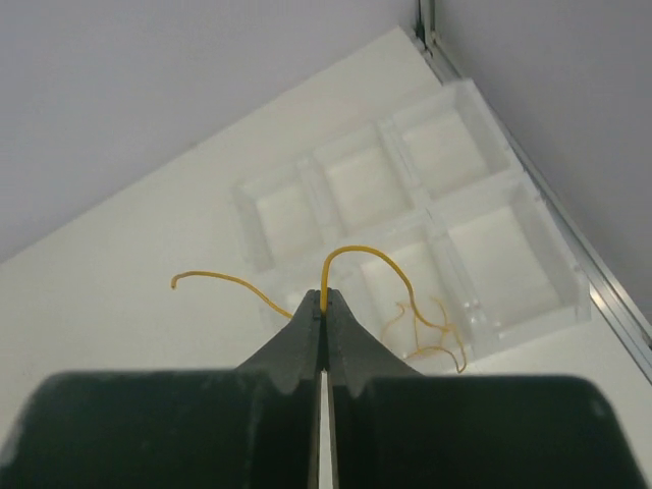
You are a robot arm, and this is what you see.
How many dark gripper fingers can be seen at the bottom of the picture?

Two fingers

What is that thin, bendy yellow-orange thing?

It looks like a piece of string or a thin cord, held between the gripper's fingers.

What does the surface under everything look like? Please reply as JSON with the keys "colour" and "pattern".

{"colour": "white", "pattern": "plain"}

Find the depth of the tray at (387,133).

~52.5 cm

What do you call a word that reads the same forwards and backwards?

A palindrome

